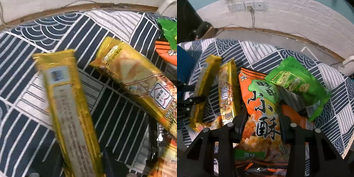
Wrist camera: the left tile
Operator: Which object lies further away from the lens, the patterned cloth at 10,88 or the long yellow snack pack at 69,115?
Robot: The patterned cloth
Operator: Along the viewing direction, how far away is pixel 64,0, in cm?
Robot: 61.8 cm
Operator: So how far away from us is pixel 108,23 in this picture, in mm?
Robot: 180 mm
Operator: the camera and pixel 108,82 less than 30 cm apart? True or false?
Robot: True
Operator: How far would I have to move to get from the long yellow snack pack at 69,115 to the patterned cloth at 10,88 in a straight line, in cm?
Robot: 7.4 cm
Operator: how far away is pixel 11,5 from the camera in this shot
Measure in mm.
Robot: 506 mm
